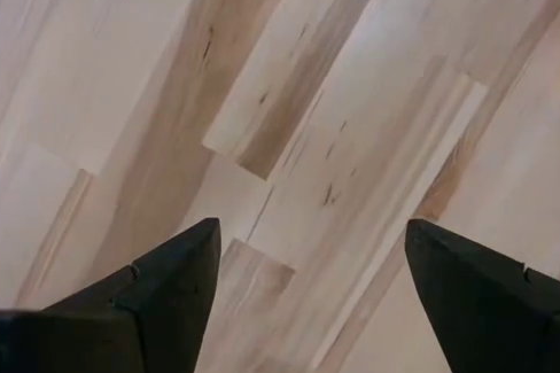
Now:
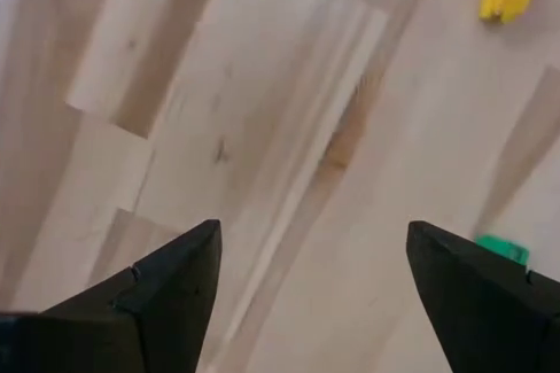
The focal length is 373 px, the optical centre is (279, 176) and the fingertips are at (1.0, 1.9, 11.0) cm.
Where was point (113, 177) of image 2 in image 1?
[232, 210]
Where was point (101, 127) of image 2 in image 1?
[228, 167]
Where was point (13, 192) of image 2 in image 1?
[146, 217]
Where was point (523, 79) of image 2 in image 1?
out of view
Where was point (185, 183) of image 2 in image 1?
[294, 221]
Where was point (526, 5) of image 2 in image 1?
out of view
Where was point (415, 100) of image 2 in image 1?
[507, 165]
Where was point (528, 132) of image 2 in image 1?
out of view
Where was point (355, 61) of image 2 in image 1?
[454, 126]
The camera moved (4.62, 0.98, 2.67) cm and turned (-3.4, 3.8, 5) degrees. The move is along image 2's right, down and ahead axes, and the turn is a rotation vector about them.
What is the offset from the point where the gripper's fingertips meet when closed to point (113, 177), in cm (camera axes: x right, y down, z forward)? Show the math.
Same point in image 1: (232, 210)
Lens distortion: small
With the camera's turn undone = (232, 210) rotated by (3.4, -3.8, -5) degrees = (209, 193)
Disparity in x = 209 - 113 = 96 px
Pixels from centre = 209 - 279 = -70 px
Depth = (focal length * move right - pixels from centre * move ahead) / disparity = (373 * 4.62 - (-70) * 2.67) / 96 = (1723.26 - (-186.9)) / 96 = 1910.16 / 96 = 19.9 cm
Right of the camera = (x - centre x) * depth / focal length = (113 - 279) * 19.9 / 373 = -8.9 cm
Down from the camera = (y - centre y) * depth / focal length = (177 - 176) * 19.9 / 373 = 0.1 cm
Offset = (right, down, depth) - fingertips = (-8.9, 0.1, 19.9) - (1.0, 1.9, 11.0) = (-9.9, -1.8, 8.9) cm
Would closing now pinch that exact spot? no
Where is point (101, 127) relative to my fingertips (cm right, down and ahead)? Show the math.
Same point in image 1: (228, 167)
Lens distortion: small
With the camera's turn undone = (228, 167) rotated by (3.4, -3.8, -5) degrees = (201, 150)
Disparity in x = 201 - 101 = 100 px
Pixels from centre = 201 - 279 = -78 px
Depth = (focal length * move right - pixels from centre * move ahead) / disparity = (373 * 4.62 - (-78) * 2.67) / 100 = (1723.26 - (-208.26)) / 100 = 1931.52 / 100 = 19.3 cm
Right of the camera = (x - centre x) * depth / focal length = (101 - 279) * 19.3 / 373 = -9.2 cm
Down from the camera = (y - centre y) * depth / focal length = (127 - 176) * 19.3 / 373 = -2.5 cm
Offset = (right, down, depth) - fingertips = (-9.2, -2.5, 19.3) - (1.0, 1.9, 11.0) = (-10.2, -4.4, 8.3) cm
Would closing now pinch that exact spot? no
